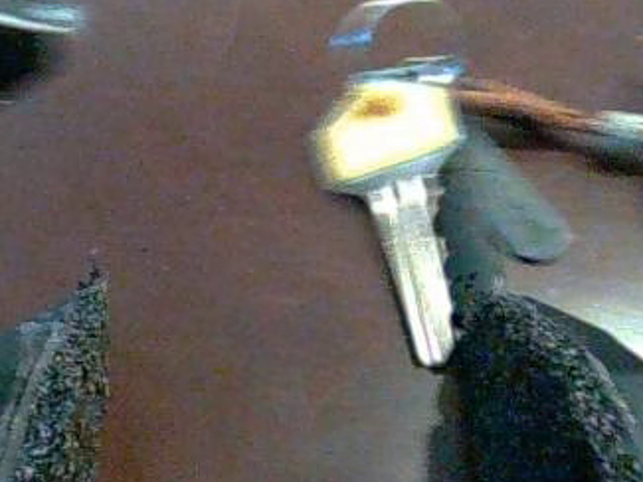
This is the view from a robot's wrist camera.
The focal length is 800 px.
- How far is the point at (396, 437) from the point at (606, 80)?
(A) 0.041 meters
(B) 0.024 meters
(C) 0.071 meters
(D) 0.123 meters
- C
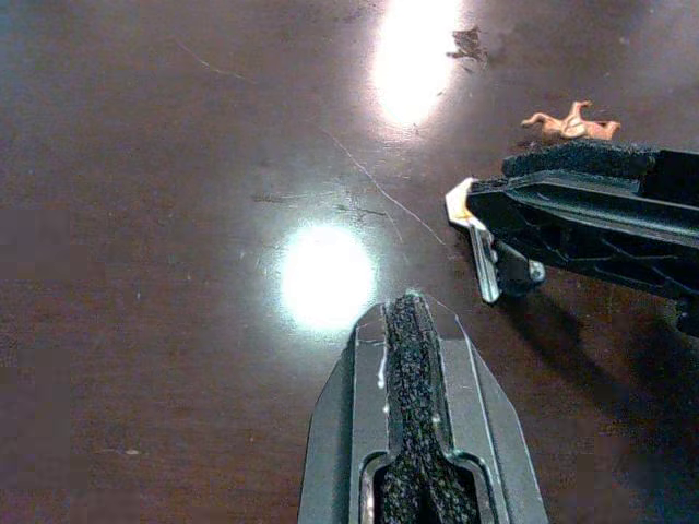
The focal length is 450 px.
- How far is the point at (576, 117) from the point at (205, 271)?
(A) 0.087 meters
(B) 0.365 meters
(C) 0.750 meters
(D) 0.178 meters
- D
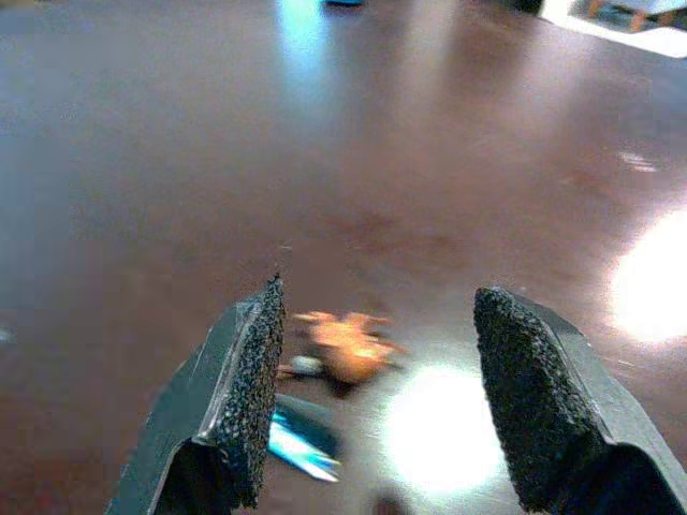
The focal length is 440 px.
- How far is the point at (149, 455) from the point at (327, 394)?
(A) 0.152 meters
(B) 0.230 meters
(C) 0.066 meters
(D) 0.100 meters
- D
